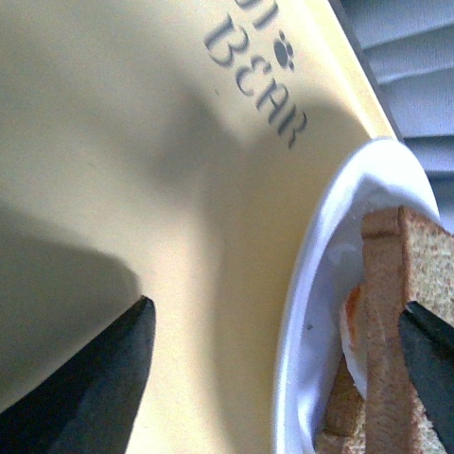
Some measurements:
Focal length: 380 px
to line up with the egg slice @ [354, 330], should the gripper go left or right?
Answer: right
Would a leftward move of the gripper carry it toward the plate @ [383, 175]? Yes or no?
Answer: no
